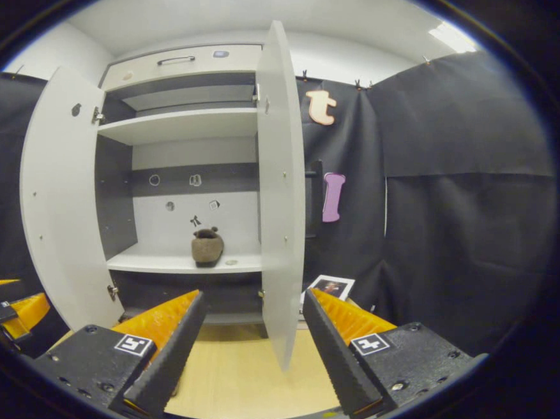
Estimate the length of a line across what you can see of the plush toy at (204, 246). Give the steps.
True size ≈ 8.4 cm
Edges: (191, 246), (223, 246)
Apparent size = 223 − 191 = 32 px
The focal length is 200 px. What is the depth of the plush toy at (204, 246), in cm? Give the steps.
Distance = focal length × true size ÷ apparent size = 200 × 8.4 ÷ 32 = 52.5 cm
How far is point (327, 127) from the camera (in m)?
0.981
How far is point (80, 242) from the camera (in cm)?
35.6
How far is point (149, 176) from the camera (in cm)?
70.8
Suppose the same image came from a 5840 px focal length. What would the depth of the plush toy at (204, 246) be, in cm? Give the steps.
Distance = focal length × true size ÷ apparent size = 5840 × 8.4 ÷ 32 = 1533.0 cm
